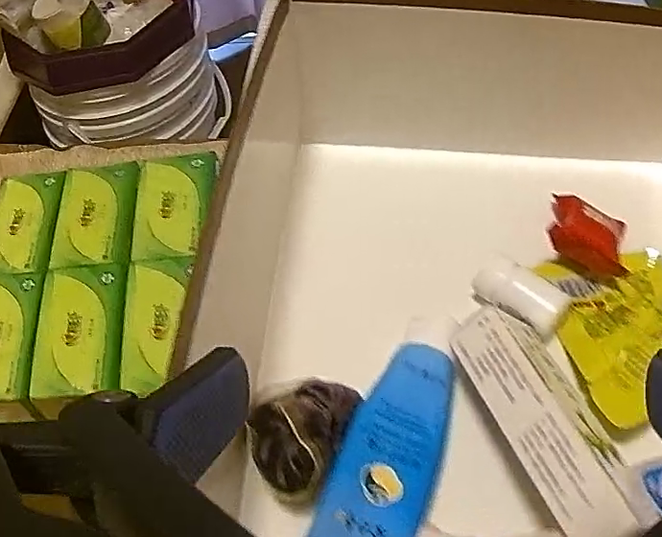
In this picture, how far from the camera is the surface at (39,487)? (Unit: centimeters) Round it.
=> 8 centimeters
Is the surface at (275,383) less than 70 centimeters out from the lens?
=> yep
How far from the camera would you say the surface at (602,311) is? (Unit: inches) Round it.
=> 13 inches
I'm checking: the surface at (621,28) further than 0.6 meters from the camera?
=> nope
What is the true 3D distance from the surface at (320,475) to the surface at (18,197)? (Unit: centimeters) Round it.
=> 51 centimeters
